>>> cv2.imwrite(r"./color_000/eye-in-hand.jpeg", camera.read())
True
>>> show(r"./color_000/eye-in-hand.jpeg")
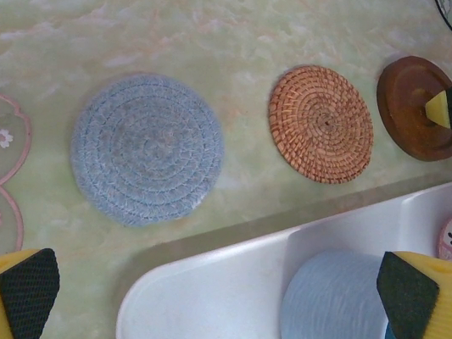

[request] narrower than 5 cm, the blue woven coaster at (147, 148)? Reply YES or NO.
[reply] NO
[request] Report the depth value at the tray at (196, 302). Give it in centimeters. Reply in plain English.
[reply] Depth: 21.9 cm.
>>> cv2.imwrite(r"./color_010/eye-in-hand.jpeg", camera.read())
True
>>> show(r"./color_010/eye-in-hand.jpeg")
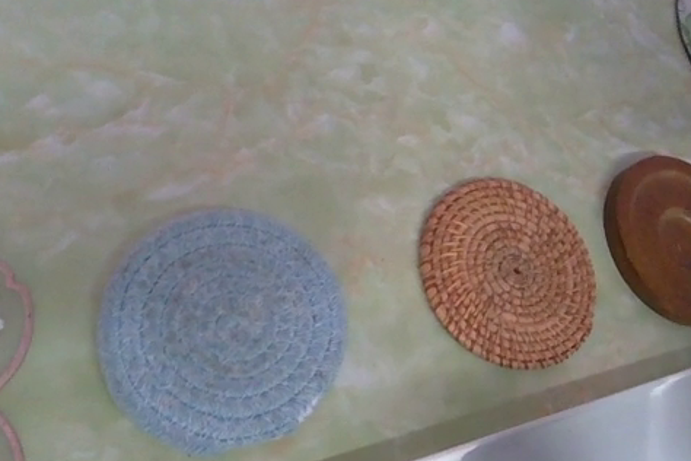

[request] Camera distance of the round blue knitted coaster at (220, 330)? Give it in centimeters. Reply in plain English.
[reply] 24.5 cm or so.
